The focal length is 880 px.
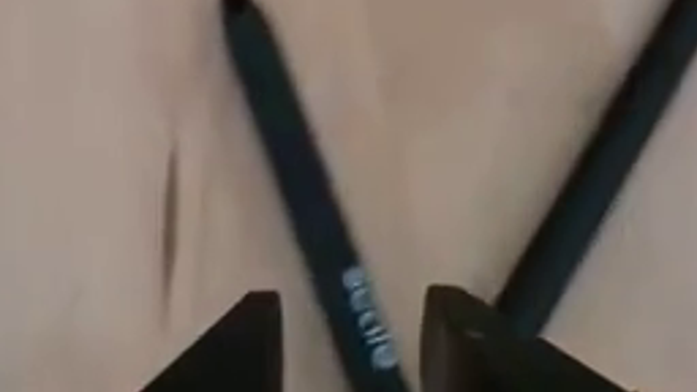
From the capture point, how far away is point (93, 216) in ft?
0.519

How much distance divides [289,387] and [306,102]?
0.180ft

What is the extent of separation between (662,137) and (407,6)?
0.058m

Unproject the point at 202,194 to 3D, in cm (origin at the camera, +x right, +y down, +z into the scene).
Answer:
(-2.8, 0.0, 16.4)

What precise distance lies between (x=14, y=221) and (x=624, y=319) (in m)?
0.115

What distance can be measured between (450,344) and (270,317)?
2.0 centimetres

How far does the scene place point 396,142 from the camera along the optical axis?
6.85 inches

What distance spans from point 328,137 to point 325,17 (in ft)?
0.084

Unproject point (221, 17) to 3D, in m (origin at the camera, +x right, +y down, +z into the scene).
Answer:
(-0.025, -0.035, 0.172)

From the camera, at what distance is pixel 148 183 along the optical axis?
162 mm

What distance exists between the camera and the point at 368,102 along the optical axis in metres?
0.175

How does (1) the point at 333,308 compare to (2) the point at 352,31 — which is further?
(2) the point at 352,31

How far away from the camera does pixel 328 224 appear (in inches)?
6.34

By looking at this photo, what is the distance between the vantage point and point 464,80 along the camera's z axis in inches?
7.11

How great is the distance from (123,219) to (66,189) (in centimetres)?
1.2

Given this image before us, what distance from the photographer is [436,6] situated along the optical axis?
18.4 cm

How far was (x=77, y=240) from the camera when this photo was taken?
156 millimetres

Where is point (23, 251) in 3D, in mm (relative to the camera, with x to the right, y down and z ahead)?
(-59, 10, 154)

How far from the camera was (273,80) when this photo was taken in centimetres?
16.7
